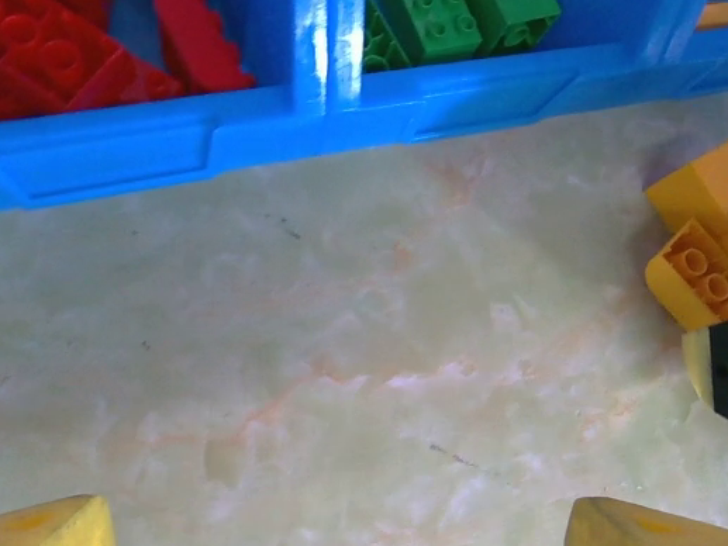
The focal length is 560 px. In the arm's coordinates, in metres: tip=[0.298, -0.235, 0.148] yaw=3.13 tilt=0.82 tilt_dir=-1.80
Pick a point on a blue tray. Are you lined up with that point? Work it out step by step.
Blue tray: at (135, 156)
Going straight down, the gripper lands at: (264, 482)
Offset right in the image ~ -0.055 m
Offset up in the image ~ 0.110 m
Image right, in the arm's axes = (cos(yaw), sin(yaw)) = (cos(3.13), sin(3.13)) = (-1.000, 0.012)
Image up, in the arm's axes = (-sin(yaw), cos(yaw)) = (-0.012, -1.000)
Move = offset right * image right + offset up * image up = -0.055 * (-1.000, 0.012) + 0.110 * (-0.012, -1.000) = (0.054, -0.111) m
Goal = tip + move = (0.298, -0.235) + (0.054, -0.111) = (0.352, -0.346) m
Length of the move = sqrt(0.054**2 + (-0.111)**2) = 0.123 m
Lined up (within 0.02 m)? 0.123 >= 0.02, so no
